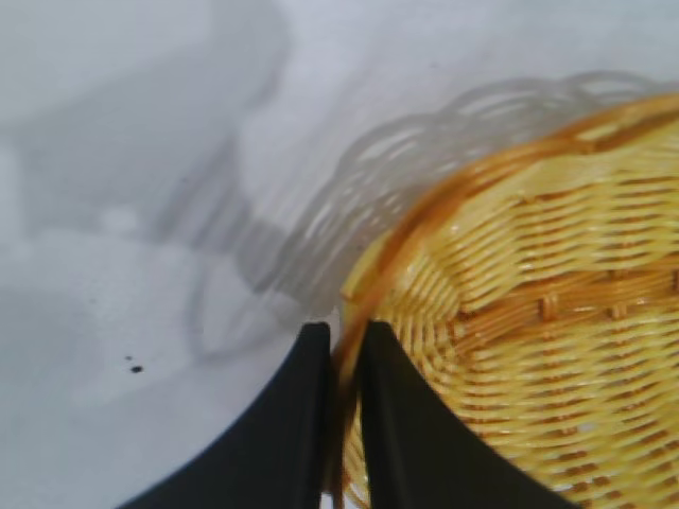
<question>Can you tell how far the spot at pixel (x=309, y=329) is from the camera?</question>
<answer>approx. 11.6 cm</answer>
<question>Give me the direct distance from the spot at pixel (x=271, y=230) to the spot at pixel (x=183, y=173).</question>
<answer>approx. 2.5 cm</answer>
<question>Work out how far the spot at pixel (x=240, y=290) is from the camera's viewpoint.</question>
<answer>approx. 13.8 cm</answer>
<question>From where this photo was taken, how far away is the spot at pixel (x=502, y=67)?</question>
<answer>approx. 13.7 cm</answer>
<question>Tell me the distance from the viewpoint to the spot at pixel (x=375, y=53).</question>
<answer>approx. 12.9 cm</answer>
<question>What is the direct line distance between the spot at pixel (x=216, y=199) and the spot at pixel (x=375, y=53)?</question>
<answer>approx. 5.1 cm</answer>
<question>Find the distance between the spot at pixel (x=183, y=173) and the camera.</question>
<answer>approx. 12.7 cm</answer>
